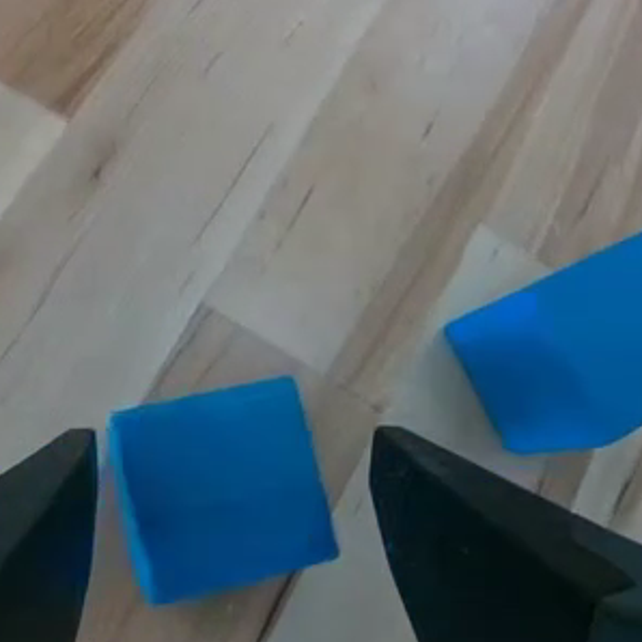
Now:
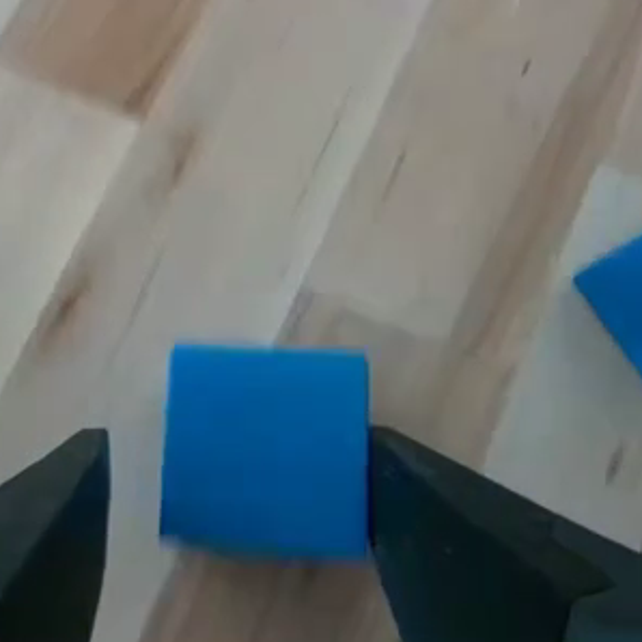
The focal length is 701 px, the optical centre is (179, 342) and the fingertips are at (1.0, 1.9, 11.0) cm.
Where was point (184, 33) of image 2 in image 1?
[118, 43]
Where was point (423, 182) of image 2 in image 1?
[325, 219]
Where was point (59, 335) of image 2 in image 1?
out of view
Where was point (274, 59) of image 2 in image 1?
[203, 82]
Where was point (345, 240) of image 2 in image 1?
[248, 262]
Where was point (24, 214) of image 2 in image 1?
out of view
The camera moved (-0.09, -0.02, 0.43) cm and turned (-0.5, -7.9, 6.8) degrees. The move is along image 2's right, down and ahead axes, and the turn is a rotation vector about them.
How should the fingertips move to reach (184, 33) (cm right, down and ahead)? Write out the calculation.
Match in image 1: (118, 43)
Lens distortion: small
Corrected for the turn = (118, 43) rotated by (0.5, 7.9, -6.8) degrees = (179, 41)
Shift in y = 41 − 33 = 8 px, too small to triangulate
Depth by eye ≈ 15.0 cm
Right of the camera = (x − centre x) × depth ÷ focal length = (184 − 179) × 15.0 ÷ 701 = 0.1 cm
Down from the camera = (y − centre y) × depth ÷ focal length = (33 − 342) × 15.0 ÷ 701 = -6.6 cm
From the fingertips = (right, down, depth) − fingertips = (0.1, -6.6, 15.0) − (1.0, 1.9, 11.0) = (-0.9, -8.5, 4.0) cm
Would the fingertips close on that exact spot? no
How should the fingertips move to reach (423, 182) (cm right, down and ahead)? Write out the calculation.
Match in image 1: (325, 219)
Lens distortion: small, but the point shifts too little to triangulate reliably
Depth by eye ≈ 14.1 cm
Right of the camera = (x − centre x) × depth ÷ focal length = (423 − 179) × 14.1 ÷ 701 = 4.9 cm
Down from the camera = (y − centre y) × depth ÷ focal length = (182 − 342) × 14.1 ÷ 701 = -3.2 cm
From the fingertips = (right, down, depth) − fingertips = (4.9, -3.2, 14.1) − (1.0, 1.9, 11.0) = (3.9, -5.1, 3.1) cm
Would the fingertips close on that exact spot? no
